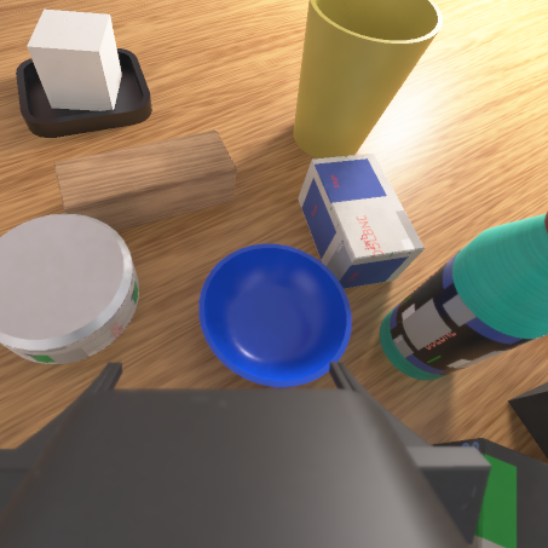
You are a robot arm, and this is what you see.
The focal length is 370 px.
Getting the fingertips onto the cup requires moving 7.9 cm right, 12.7 cm up and 13.9 cm forward.
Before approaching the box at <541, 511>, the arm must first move 11.7 cm right and 5.8 cm down.
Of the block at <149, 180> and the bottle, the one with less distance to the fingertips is the bottle.
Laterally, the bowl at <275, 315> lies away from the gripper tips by 3.0 cm right.
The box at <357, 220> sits 14.1 cm from the gripper's fingertips.
